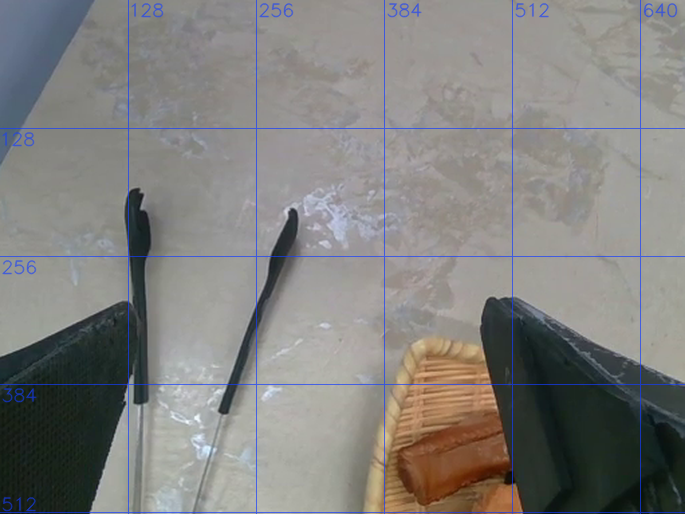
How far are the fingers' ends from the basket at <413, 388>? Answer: 19.6 centimeters.
